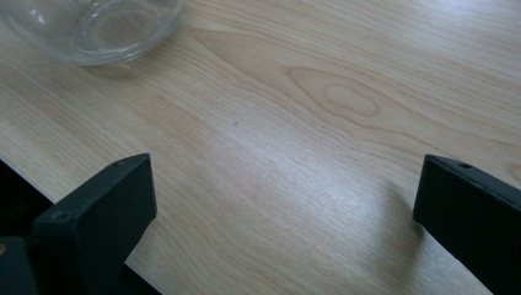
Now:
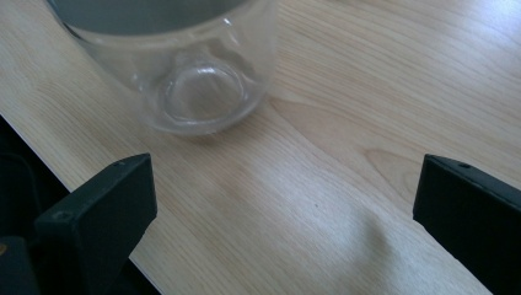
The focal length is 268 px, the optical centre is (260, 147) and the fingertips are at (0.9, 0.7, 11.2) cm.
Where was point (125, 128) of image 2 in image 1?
[37, 70]
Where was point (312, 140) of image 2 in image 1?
[234, 64]
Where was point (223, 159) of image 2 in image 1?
[141, 90]
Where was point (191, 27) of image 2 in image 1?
out of view
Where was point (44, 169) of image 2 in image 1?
out of view
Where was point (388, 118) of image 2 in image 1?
[312, 38]
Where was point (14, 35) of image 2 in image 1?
out of view
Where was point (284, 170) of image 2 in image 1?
[204, 94]
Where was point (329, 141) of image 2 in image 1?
[251, 64]
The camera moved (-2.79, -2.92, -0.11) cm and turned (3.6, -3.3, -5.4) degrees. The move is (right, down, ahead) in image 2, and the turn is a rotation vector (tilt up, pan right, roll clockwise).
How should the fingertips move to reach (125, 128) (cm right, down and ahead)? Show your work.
Same point in image 1: (37, 70)
Lens distortion: small
With the camera's turn undone = (37, 70) rotated by (-3.6, 3.3, 5.4) degrees = (72, 72)
Shift in y = 72 − 128 = -56 px
Pixels from centre = 72 − 147 = -75 px
Depth = (focal length × move down − pixels from centre × move ahead) / shift = (268 × (-2.92) − (-75) × (-0.11)) / (-56) = (-782.56 − 8.25) / (-56) = -790.81 / (-56) = 14.1 cm
Right of the camera = (x − centre x) × depth / focal length = (125 − 260) × 14.1 / 268 = -7.1 cm
Down from the camera = (y − centre y) × depth / focal length = (128 − 147) × 14.1 / 268 = -1.0 cm
Offset = (right, down, depth) − fingertips = (-7.1, -1.0, 14.1) − (0.9, 0.7, 11.2) = (-8.0, -1.7, 2.9) cm
Between the fingers? no
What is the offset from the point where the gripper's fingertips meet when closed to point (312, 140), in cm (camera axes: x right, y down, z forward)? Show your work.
Same point in image 1: (234, 64)
Lens distortion: small
With the camera's turn undone = (234, 64) rotated by (-3.6, 3.3, 5.4) degrees = (257, 81)
Shift in y = 81 − 140 = -59 px
Pixels from centre = 81 − 147 = -66 px
Depth = (focal length × move down − pixels from centre × move ahead) / shift = (268 × (-2.92) − (-66) × (-0.11)) / (-59) = (-782.56 − 7.26) / (-59) = -789.82 / (-59) = 13.4 cm
Right of the camera = (x − centre x) × depth / focal length = (312 − 260) × 13.4 / 268 = 2.6 cm
Down from the camera = (y − centre y) × depth / focal length = (140 − 147) × 13.4 / 268 = -0.3 cm
Offset = (right, down, depth) − fingertips = (2.6, -0.3, 13.4) − (0.9, 0.7, 11.2) = (1.7, -1.0, 2.2) cm
Between the fingers? no
